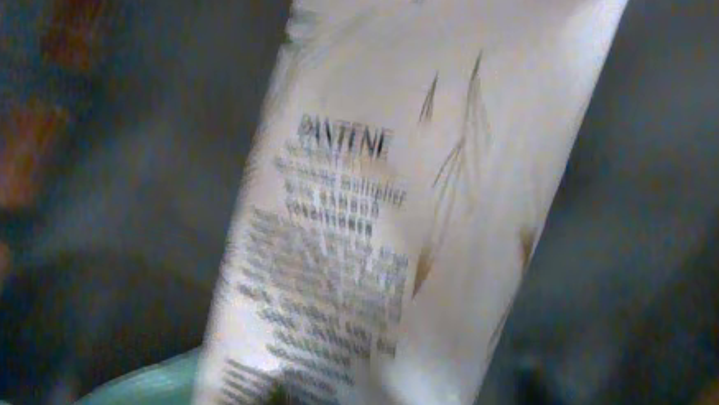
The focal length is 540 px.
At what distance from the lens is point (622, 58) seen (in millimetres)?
102

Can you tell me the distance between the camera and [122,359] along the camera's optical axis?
5.86 inches

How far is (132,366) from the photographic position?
14.8 cm

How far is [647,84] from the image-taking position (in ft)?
0.329

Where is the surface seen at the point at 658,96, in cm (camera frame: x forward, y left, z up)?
(10.0, -5.9, 2.1)

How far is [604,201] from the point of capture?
0.104 meters

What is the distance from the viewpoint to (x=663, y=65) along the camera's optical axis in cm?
9.9

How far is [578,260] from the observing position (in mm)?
106

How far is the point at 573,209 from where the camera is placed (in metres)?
0.107

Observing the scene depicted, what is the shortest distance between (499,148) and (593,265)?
0.104 feet

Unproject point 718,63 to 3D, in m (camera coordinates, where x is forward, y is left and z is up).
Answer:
(0.095, -0.068, 0.027)

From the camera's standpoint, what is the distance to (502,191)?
0.099 m

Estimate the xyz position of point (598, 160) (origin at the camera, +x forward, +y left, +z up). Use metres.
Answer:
(0.104, -0.048, 0.009)
